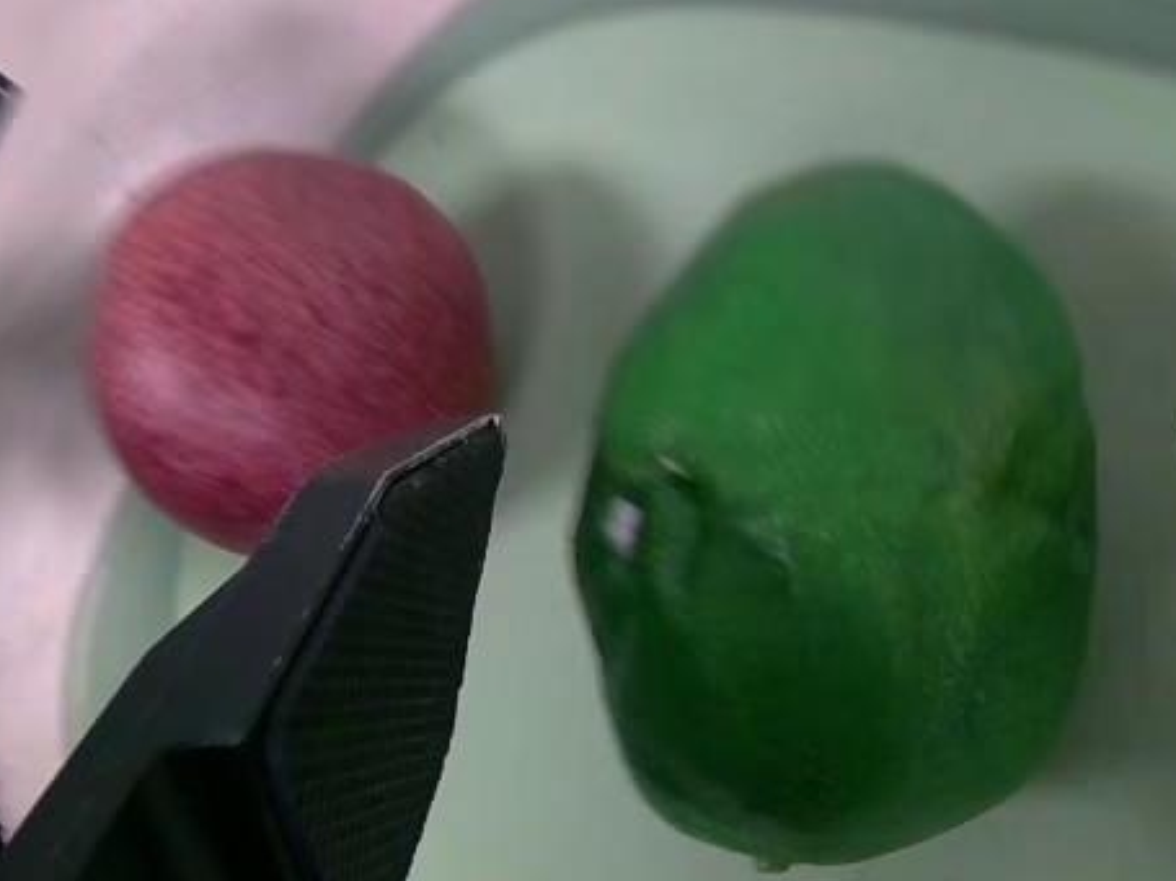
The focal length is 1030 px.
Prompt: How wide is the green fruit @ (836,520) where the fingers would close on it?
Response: 0.051 m.

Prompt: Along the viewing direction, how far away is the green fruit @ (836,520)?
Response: 0.087 m.

